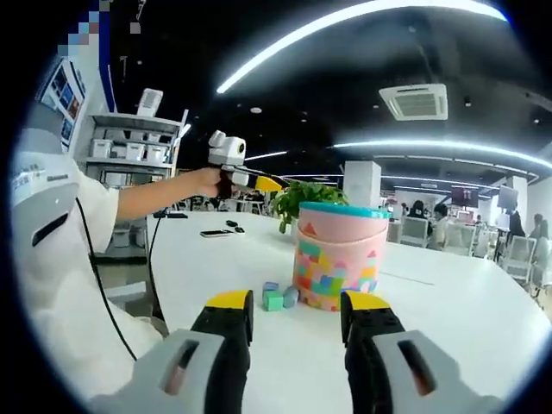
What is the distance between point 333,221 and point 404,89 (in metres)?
2.412

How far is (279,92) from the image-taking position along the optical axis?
8.380 ft

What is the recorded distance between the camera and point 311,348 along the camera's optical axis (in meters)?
0.203

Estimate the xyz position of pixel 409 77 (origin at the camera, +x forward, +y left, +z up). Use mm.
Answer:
(1445, -1515, 1703)

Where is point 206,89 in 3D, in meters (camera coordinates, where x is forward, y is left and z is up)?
(2.399, 1.471, 2.134)

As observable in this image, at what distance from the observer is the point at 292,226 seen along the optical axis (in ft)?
2.794

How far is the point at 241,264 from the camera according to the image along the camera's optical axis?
0.513 metres

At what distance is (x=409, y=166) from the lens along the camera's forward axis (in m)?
4.887

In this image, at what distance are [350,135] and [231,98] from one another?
2707 mm

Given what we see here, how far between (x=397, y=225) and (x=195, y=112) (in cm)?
466.2

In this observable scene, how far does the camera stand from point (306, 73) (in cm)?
198.6

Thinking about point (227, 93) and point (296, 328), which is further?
point (227, 93)

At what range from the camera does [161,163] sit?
1.741m

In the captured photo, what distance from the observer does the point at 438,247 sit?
1.834 meters

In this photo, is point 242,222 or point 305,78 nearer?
point 242,222

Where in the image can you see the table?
(448, 302)

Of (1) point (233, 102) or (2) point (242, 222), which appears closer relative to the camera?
(2) point (242, 222)

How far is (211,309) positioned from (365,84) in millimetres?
2818
